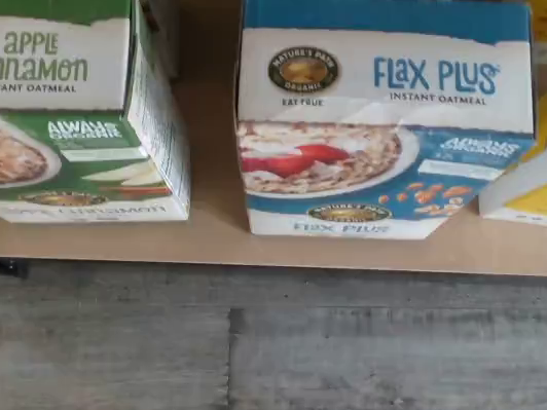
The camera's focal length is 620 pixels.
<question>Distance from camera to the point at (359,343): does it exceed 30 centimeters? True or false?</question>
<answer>true</answer>
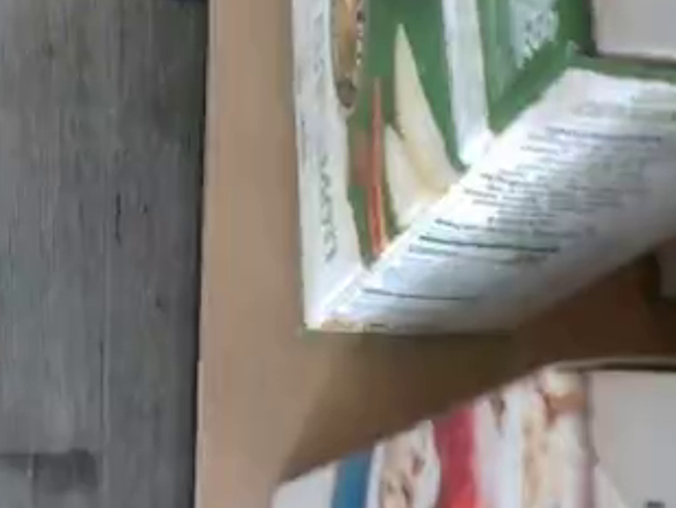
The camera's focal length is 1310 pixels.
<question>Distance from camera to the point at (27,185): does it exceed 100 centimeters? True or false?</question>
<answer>false</answer>
